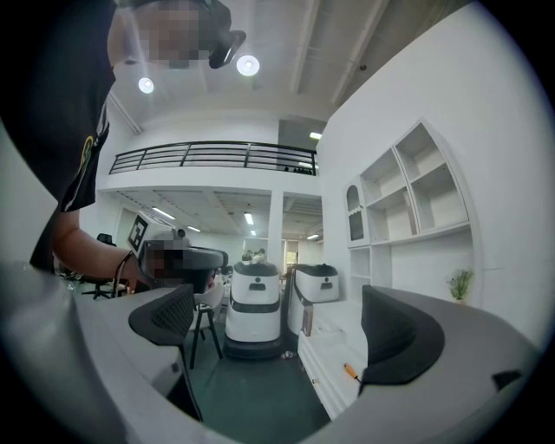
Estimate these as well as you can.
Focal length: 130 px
(1) Depth estimate for point (264,306), please. Roughly is fine. Spell it out.
Solution: One thousand two hundred millimetres
(2) How far away from the viewer does point (361,224) sit? Roughly is fine. Spell it out.
Solution: One thousand one millimetres
(3) Give me the range from the camera to point (227,132). Roughly is fine. Spell it out.
Solution: Two thousand eight hundred seventy-one millimetres
(4) What is the distance between the camera and point (370,243)? Roughly is fine. Spell it out.
Solution: Eight hundred eighty-two millimetres
(5) Need the farther of point (308,334) and point (254,184) from the camera.
Solution: Point (254,184)
(6) Determine whether point (303,196) is located at a distance greater than 5800 millimetres from the camera.
Solution: Nope
(7) How far off is point (254,184) from point (308,334)? Roughly is fine. Spell it out.
Solution: Two thousand two hundred fifty millimetres
(8) What is the direct line distance between point (227,132) and point (264,306)? Roughly is fine. Spell it out.
Solution: Three thousand seven hundred fifty-eight millimetres
